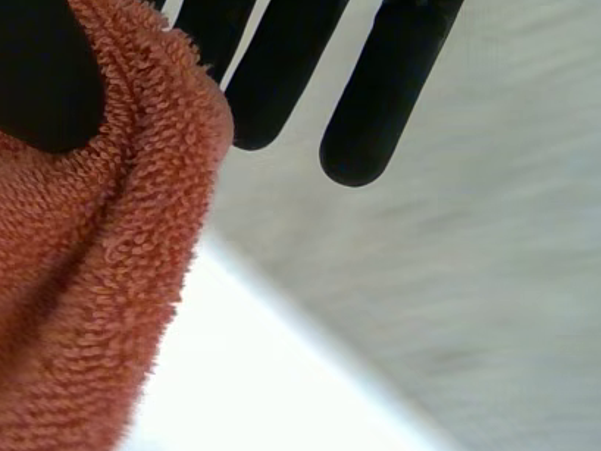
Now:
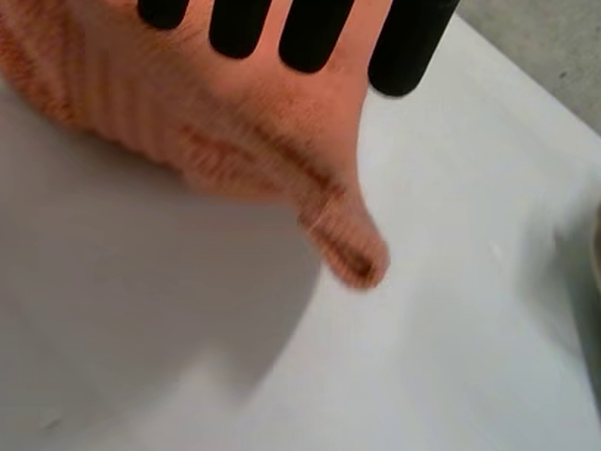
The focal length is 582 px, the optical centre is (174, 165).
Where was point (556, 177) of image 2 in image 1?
out of view
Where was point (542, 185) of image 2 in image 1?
out of view
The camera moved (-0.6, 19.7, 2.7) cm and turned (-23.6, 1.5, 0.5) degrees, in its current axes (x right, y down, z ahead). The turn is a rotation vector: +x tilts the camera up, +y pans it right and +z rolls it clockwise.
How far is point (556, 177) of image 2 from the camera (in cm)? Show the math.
In image 1: out of view, so can't triangulate
Estimated depth ~ 34.4 cm
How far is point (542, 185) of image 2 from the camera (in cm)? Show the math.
In image 1: out of view, so can't triangulate
Estimated depth ~ 31.8 cm
